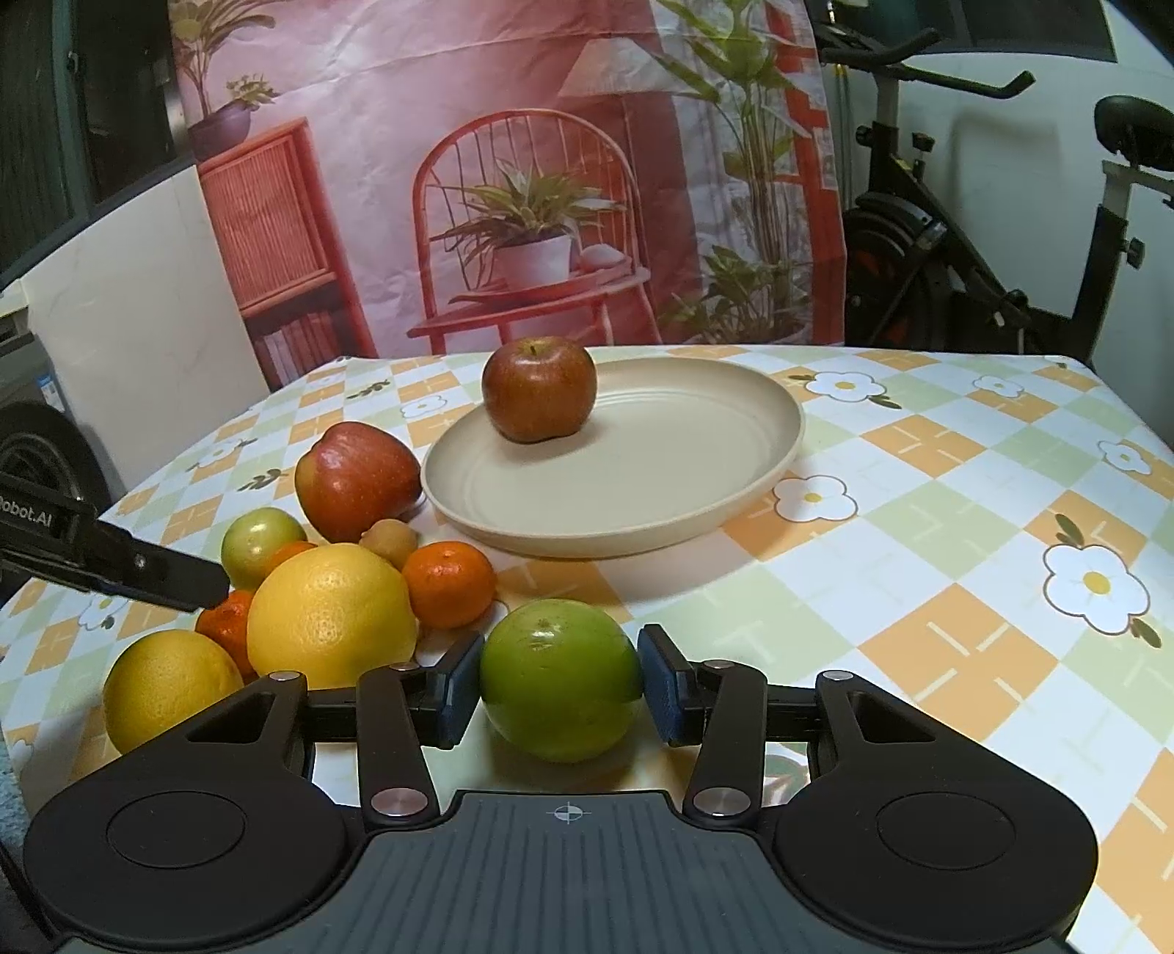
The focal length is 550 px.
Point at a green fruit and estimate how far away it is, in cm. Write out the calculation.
Position in the image: (560, 667)
Edge pixels: (480, 680), (640, 680)
Apparent size = 640 − 480 = 160 px
Actual size ≈ 3.7 cm
Distance = focal length × actual size / apparent size = 550 × 3.7 / 160 = 12.7 cm
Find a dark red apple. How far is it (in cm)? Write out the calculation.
Position in the image: (536, 382)
Edge pixels: (484, 398), (596, 379)
Apparent size = √((596 − 484)² + (398 − 379)²) = 114 px
Actual size ≈ 6.5 cm
Distance = focal length × actual size / apparent size = 550 × 6.5 / 114 = 31.4 cm
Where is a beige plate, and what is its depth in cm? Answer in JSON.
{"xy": [682, 442], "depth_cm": 28.8}
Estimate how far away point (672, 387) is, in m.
0.33
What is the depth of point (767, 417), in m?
0.28
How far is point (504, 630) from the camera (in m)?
0.12
